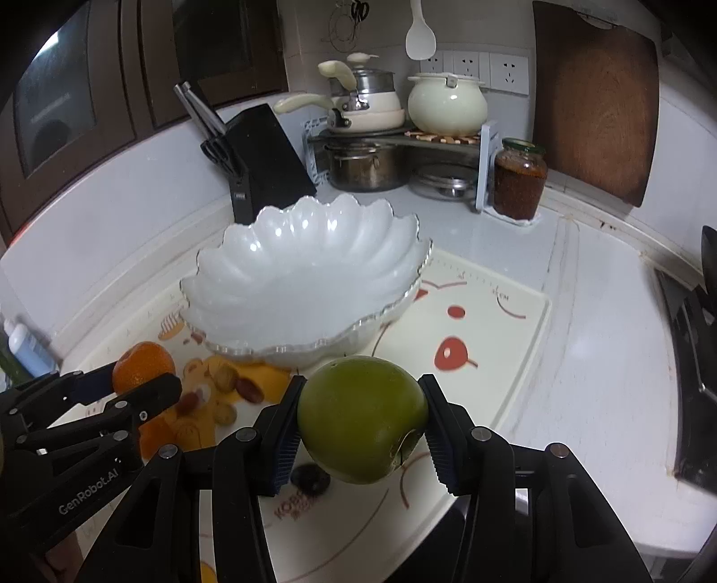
i need the depth for the green apple at pixel <363, 419>
Round it. -> 8 centimetres
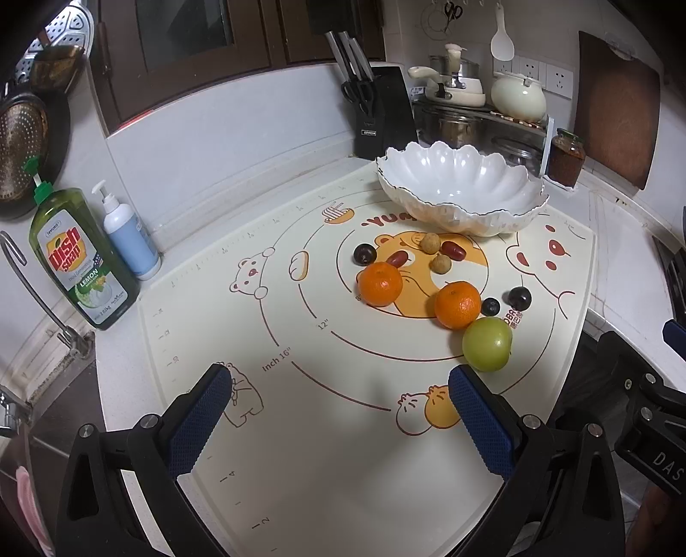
i need the depth for the mat at pixel <343, 450>
Round it. -> 18 centimetres
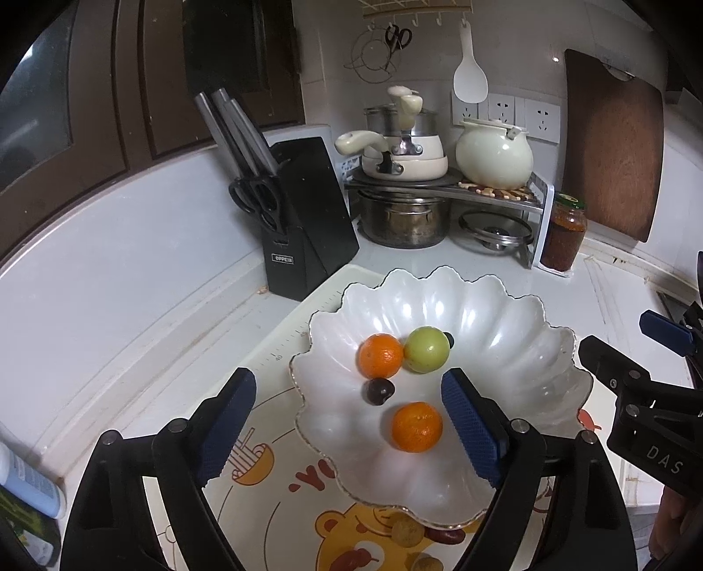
i need the depth for the surface at <349, 253>
Round it. -> 48 centimetres
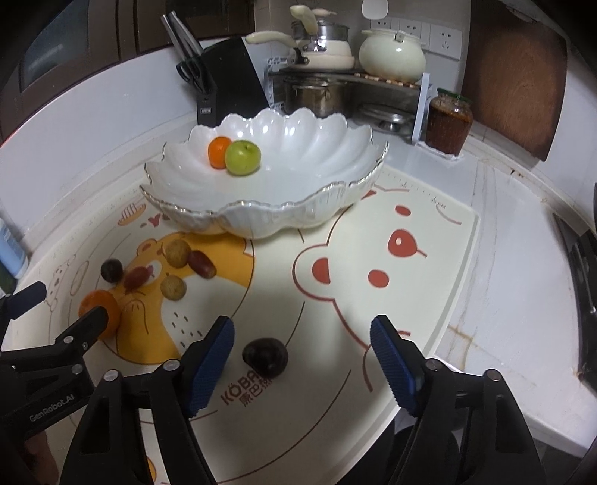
i need the depth for the sauce jar at pixel <447, 123>
Round it. -> 34 centimetres
